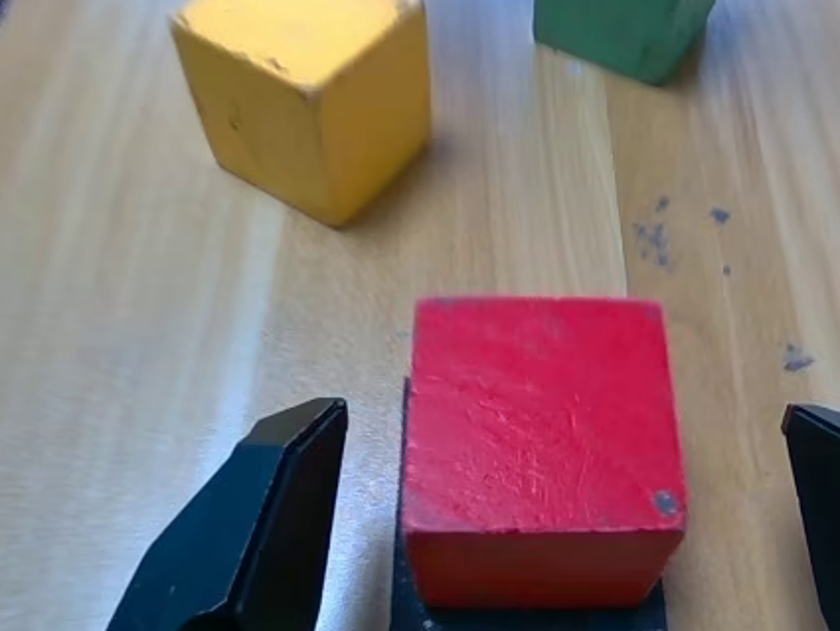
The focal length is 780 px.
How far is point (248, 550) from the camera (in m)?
0.082
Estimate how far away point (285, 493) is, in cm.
9.2
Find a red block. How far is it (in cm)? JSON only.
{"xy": [542, 440], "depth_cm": 11.2}
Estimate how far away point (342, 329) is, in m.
0.168
